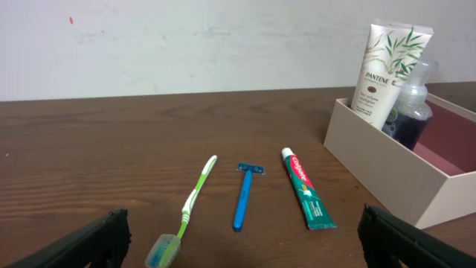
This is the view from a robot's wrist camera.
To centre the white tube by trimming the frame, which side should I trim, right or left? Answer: Left.
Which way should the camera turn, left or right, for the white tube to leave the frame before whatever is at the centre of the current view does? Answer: Left.
